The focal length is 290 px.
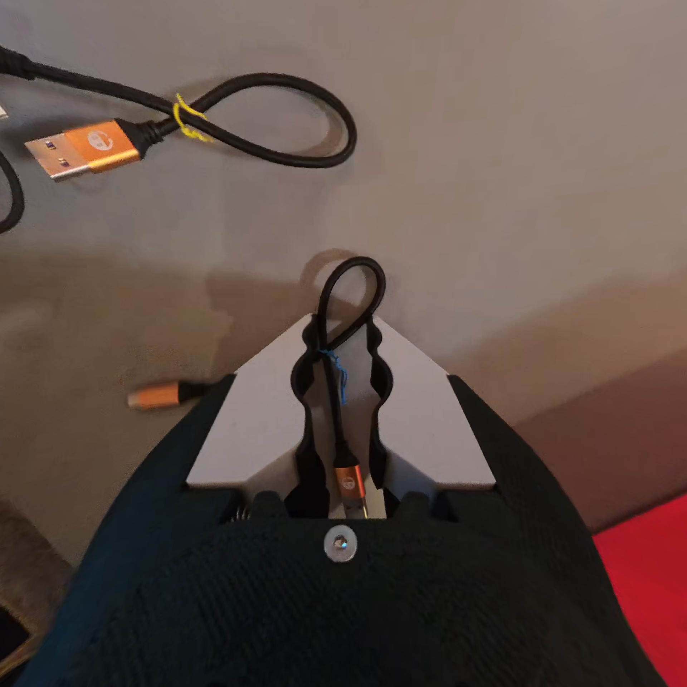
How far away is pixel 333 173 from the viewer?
150 millimetres

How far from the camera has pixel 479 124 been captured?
0.149 meters

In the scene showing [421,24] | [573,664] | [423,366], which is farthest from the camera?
[421,24]

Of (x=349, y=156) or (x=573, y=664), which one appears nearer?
(x=573, y=664)

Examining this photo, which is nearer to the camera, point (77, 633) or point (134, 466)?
point (77, 633)

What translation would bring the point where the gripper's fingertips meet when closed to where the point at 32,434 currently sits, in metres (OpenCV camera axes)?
(-0.170, 0.063, 0.004)

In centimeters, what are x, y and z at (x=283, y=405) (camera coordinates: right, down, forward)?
(-1.7, 1.8, 8.3)

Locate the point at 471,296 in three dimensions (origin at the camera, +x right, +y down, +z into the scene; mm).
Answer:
(69, -25, 156)

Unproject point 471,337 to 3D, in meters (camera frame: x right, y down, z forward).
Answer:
(0.070, -0.003, 0.158)

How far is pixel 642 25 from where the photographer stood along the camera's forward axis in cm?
14.6

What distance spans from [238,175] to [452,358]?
0.149 meters

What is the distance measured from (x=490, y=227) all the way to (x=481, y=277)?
2.7cm

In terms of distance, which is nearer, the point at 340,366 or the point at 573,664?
the point at 573,664

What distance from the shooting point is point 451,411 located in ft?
0.266

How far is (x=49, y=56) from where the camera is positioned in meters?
0.143

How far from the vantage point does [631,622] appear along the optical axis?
119mm

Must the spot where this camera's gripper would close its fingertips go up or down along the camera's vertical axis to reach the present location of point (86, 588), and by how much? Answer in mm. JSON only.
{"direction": "down", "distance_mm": 55}

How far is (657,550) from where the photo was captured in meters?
0.141

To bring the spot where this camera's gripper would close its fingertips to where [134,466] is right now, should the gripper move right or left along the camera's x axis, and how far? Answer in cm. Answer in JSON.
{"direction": "left", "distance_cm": 11.6}

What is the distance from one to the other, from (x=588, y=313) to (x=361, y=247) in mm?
129

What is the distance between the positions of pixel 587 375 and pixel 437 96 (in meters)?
0.169

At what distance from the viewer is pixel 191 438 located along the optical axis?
74mm

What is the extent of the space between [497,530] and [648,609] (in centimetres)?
13.9

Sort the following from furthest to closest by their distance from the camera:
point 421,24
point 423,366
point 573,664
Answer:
point 421,24, point 423,366, point 573,664

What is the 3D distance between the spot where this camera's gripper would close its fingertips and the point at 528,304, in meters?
0.101

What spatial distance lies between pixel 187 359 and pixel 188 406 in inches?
1.02

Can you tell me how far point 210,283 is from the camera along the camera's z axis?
153mm
